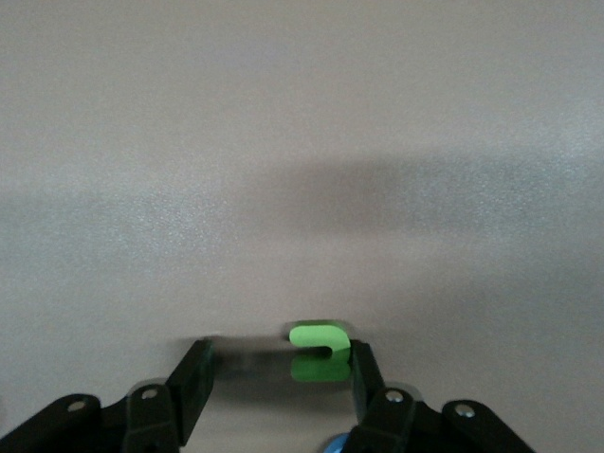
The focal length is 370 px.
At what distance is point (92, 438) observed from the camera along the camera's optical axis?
101 millimetres

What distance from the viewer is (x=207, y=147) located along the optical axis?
15.1 cm

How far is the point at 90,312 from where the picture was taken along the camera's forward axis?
15.7 cm

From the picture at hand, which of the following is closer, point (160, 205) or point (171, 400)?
point (171, 400)

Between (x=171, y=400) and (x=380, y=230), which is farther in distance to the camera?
(x=380, y=230)

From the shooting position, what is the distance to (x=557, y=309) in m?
0.15

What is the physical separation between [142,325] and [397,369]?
0.362 ft

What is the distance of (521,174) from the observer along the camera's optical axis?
0.15 metres

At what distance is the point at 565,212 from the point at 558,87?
5.0 cm

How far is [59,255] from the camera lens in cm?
15.6

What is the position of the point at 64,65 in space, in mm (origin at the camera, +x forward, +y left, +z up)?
(151, 97, 66)

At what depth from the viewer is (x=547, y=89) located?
0.15 metres

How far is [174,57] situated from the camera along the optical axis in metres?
0.15

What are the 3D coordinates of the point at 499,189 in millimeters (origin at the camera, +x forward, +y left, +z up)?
(149, -81, 15)

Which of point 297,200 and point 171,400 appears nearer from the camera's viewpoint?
point 171,400

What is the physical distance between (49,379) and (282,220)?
12.3 centimetres

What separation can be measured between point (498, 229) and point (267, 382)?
0.380 feet

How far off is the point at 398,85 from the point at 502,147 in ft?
0.16

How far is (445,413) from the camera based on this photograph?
0.337ft

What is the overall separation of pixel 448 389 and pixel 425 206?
7.9cm

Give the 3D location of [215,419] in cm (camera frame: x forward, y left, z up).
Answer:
(15.8, 3.7, -8.4)
